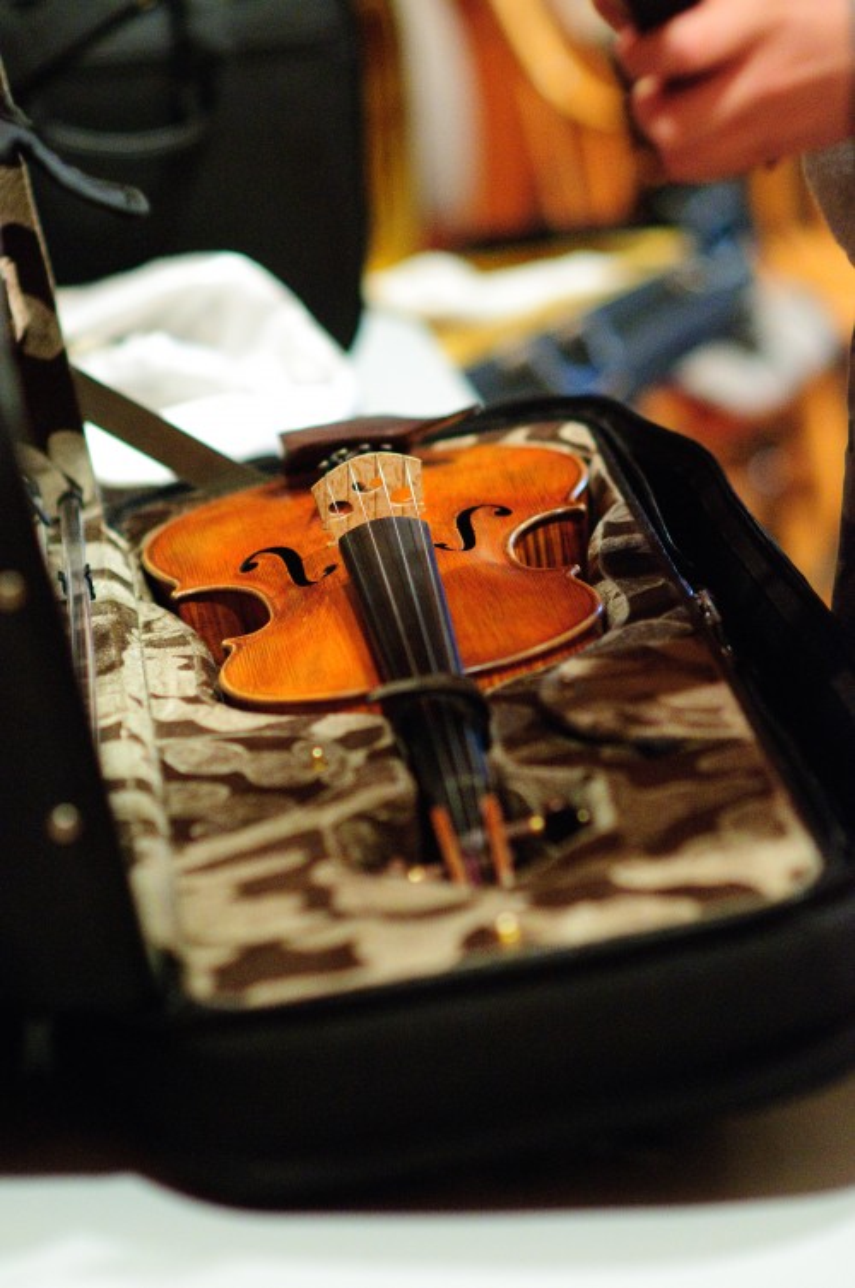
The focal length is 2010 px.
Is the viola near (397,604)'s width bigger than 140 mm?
Yes.
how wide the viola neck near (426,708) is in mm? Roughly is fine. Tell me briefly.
roughly 34 mm
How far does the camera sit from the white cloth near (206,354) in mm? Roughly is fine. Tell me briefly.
It's 1368 mm away.
